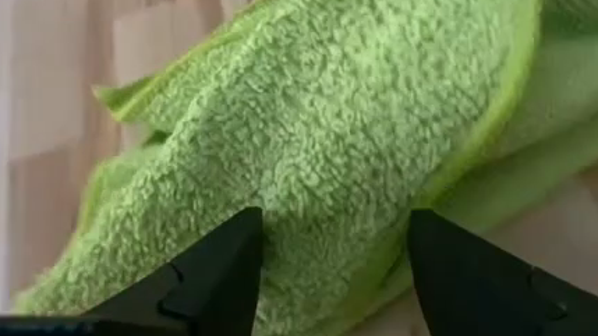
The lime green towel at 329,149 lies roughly 2.2cm from the fingertips.
